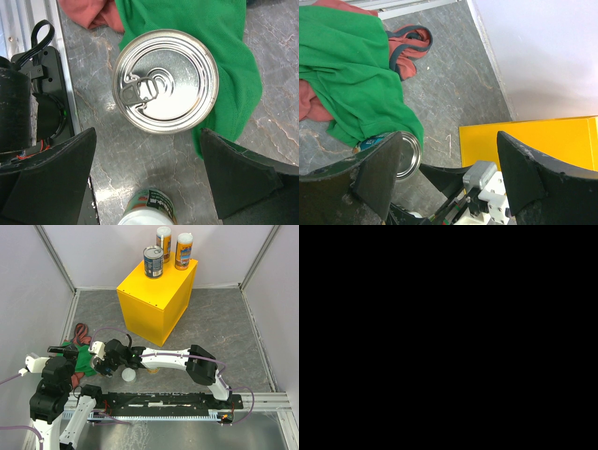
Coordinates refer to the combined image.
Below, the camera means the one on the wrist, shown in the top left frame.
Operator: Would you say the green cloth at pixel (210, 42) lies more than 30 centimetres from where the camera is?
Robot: No.
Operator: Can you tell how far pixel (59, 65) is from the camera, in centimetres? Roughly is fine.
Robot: Roughly 26 centimetres.
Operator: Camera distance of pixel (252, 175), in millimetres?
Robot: Roughly 75 millimetres.
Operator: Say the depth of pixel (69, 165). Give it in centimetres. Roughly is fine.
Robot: Roughly 10 centimetres.
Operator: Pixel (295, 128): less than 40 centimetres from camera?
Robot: Yes.
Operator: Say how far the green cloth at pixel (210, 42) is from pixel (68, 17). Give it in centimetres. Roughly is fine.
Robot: Roughly 21 centimetres.
